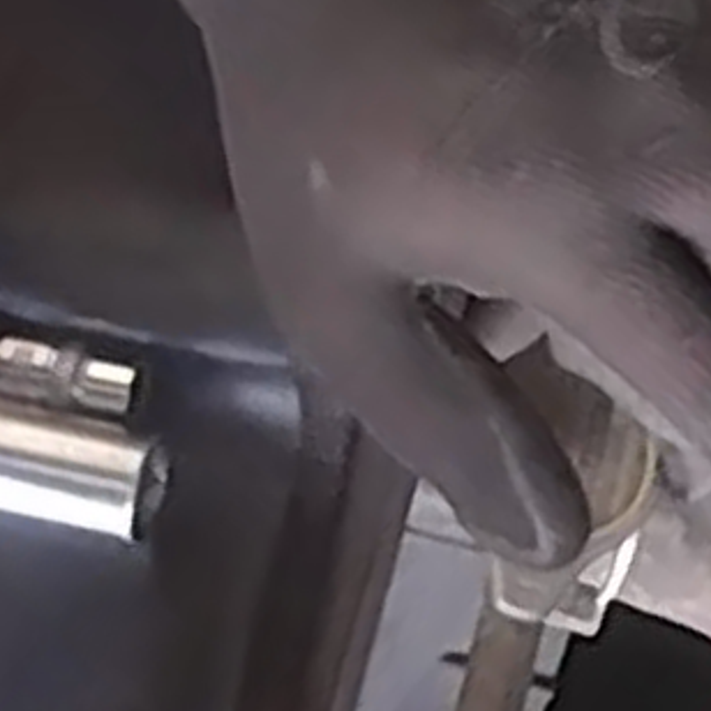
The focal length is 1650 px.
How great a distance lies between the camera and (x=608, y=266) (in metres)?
0.27

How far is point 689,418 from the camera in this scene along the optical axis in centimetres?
27.0

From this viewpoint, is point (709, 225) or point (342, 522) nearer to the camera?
point (709, 225)

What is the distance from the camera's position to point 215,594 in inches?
13.45

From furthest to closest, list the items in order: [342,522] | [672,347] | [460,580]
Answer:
[460,580]
[342,522]
[672,347]

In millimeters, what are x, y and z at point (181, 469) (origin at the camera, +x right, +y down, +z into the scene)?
(-35, 23, 344)

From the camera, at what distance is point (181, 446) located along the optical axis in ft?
1.13

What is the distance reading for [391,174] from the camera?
10.97 inches

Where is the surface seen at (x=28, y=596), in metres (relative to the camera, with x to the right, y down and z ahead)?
(-0.065, 0.048, 0.344)

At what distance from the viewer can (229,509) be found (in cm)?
34.3

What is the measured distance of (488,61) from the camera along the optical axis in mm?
276

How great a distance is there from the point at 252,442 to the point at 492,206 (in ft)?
0.31

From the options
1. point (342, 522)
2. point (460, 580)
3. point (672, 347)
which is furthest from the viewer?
point (460, 580)

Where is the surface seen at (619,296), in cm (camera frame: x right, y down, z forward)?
(4.3, -1.0, 26.7)

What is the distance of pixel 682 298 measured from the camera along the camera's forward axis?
267 millimetres

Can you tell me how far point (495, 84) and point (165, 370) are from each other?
10.3 cm

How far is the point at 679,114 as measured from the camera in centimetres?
26.9

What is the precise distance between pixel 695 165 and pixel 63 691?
0.544 feet

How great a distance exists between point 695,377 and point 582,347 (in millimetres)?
19

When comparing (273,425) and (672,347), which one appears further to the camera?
(273,425)

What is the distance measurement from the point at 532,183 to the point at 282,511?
106mm

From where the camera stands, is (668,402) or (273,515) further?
(273,515)
